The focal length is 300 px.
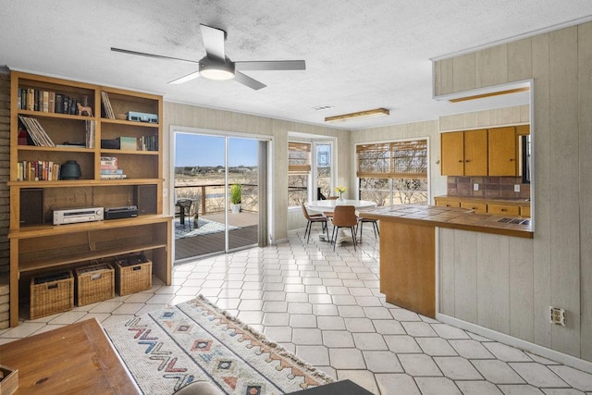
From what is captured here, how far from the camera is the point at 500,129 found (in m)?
5.23

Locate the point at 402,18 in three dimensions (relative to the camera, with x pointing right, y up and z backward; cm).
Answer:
(77, 129, -219)

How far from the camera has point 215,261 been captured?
4938 millimetres

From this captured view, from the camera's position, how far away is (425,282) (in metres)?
3.05

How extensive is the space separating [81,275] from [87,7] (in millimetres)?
2635

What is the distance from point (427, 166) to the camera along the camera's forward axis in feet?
21.4

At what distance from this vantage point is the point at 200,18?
2188mm

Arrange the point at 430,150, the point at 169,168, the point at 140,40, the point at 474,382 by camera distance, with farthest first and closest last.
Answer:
the point at 430,150 → the point at 169,168 → the point at 140,40 → the point at 474,382

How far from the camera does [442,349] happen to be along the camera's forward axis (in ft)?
8.10

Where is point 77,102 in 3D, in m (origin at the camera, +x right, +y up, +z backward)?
(-2.55, 1.11, -3.55)

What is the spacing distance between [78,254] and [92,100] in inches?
73.1

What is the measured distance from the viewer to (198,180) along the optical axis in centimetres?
538

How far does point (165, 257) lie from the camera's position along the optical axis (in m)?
3.95

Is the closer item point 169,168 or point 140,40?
point 140,40

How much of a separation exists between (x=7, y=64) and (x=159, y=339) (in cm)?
305

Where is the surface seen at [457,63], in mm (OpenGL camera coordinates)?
(1501, 1247, -2828)

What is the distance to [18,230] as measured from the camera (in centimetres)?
299

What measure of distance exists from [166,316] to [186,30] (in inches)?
102

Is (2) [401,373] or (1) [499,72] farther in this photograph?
(1) [499,72]

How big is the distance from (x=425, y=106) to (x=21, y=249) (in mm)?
5885

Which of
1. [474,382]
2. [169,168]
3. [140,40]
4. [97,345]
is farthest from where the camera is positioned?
[169,168]

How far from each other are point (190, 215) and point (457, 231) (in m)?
4.44

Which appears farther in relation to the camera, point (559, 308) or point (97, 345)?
point (559, 308)
